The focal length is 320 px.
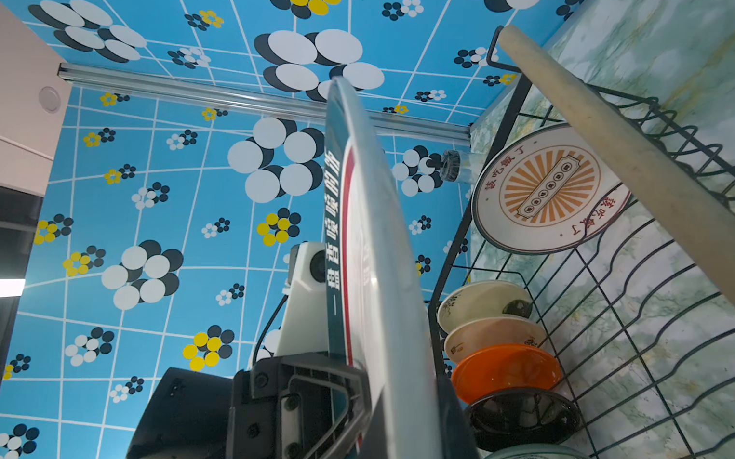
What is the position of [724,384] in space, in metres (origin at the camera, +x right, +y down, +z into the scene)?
(0.290, 0.120, 0.230)

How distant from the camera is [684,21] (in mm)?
273

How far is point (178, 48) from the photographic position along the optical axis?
2.276 ft

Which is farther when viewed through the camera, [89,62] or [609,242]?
[89,62]

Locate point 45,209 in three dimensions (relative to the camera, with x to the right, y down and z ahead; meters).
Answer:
(-0.664, -0.043, 0.781)

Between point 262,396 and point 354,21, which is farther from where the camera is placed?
point 354,21

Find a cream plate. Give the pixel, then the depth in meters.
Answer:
[546,187], 0.344 meters

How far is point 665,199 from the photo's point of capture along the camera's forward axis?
0.111 meters

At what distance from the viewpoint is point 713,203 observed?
101 mm

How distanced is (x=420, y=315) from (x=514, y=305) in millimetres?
457

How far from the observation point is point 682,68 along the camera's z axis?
0.273 metres

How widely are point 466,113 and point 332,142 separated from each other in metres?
0.750

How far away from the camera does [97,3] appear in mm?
610

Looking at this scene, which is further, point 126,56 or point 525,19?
point 126,56

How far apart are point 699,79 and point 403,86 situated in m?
0.542

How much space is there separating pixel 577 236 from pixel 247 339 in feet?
2.289

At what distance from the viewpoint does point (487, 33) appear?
1.766 feet

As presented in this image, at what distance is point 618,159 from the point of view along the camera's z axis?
133 mm
